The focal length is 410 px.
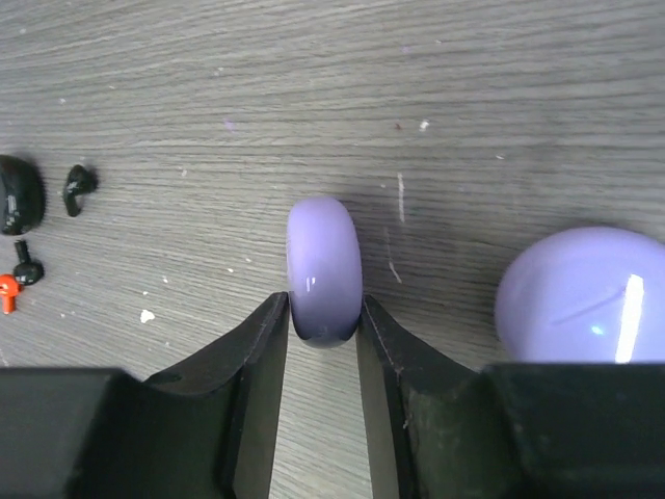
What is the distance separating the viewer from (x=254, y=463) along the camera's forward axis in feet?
0.253

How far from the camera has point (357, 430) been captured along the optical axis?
164 mm

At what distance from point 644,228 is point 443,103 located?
6.8cm

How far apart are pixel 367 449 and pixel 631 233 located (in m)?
0.084

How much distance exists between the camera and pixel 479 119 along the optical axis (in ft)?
0.414

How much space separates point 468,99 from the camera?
0.417ft

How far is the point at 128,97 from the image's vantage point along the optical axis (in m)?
0.201

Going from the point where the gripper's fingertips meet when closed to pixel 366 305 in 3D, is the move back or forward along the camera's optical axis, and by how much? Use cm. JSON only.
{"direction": "back", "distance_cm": 2.0}

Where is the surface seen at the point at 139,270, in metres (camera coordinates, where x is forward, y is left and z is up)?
(0.215, 0.099, -0.009)

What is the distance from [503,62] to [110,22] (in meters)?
0.187

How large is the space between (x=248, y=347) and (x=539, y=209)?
0.093 meters

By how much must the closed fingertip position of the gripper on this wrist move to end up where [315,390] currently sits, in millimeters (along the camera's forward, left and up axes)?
(21, 3, -39)

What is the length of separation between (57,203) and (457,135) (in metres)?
0.234

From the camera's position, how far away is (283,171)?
16.3 cm

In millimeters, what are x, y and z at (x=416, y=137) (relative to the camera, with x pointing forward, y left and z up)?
(136, -30, 39)

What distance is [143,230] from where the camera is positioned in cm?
20.9

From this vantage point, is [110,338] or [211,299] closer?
[211,299]

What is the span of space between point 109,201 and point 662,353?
238 millimetres

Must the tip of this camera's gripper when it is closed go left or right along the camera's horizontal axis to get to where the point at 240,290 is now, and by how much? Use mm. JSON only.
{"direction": "left", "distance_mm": 36}

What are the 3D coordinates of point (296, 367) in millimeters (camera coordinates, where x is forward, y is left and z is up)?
(174, 13, -48)

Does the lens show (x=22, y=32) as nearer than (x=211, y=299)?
No

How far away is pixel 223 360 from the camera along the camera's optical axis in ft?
0.279

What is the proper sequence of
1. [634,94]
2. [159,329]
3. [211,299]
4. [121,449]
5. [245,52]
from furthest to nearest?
[159,329] → [211,299] → [245,52] → [634,94] → [121,449]

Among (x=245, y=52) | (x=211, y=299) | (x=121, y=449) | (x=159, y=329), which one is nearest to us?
(x=121, y=449)

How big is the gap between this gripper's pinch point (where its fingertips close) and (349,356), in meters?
0.027

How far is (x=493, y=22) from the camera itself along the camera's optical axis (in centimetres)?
12.1

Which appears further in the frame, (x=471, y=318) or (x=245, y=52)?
(x=245, y=52)
